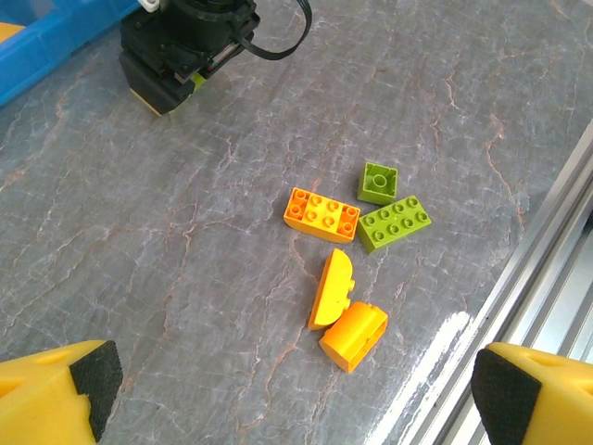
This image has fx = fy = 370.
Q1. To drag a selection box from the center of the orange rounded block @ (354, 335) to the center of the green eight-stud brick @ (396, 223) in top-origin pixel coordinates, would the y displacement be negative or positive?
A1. Negative

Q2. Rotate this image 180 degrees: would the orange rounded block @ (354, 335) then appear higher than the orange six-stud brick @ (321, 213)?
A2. Yes

